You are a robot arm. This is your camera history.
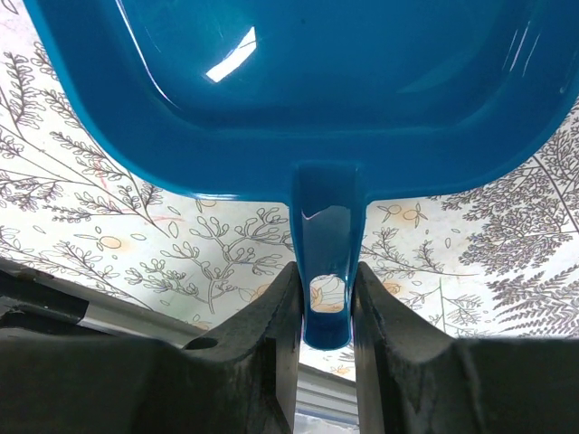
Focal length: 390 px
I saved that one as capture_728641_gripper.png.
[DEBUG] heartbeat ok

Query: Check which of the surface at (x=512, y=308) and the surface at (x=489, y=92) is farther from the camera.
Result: The surface at (x=512, y=308).
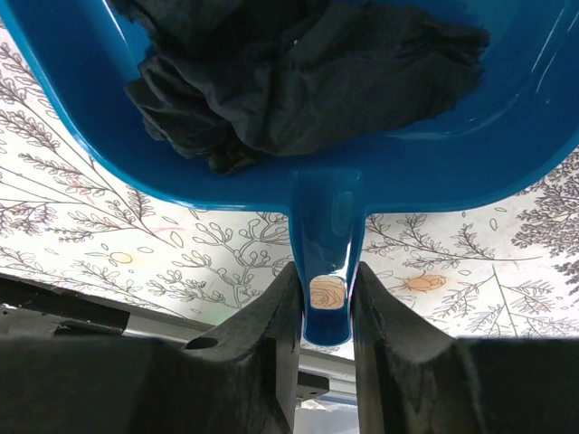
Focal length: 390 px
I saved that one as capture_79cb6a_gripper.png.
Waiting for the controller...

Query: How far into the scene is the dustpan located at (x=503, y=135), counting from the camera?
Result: Approximately 3.8 in.
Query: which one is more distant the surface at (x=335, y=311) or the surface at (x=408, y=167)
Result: The surface at (x=335, y=311).
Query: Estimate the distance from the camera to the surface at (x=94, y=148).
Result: Approximately 3.7 in.
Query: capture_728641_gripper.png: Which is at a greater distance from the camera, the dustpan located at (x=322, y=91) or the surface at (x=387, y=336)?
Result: The dustpan located at (x=322, y=91).
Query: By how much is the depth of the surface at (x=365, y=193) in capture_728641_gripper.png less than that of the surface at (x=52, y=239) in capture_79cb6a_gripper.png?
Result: 2.7 in.
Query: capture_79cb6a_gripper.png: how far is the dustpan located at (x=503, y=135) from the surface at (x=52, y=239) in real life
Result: Approximately 6.8 in.
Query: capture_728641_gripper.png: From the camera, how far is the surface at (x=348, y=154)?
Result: Approximately 4.3 in.
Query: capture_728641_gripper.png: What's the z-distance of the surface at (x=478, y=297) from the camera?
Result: Approximately 9.3 in.
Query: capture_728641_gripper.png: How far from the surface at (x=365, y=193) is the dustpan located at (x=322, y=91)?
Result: Approximately 1.3 in.
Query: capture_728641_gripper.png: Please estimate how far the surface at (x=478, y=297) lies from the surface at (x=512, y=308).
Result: Approximately 1.4 in.
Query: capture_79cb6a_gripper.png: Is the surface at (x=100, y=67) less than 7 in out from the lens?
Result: Yes.
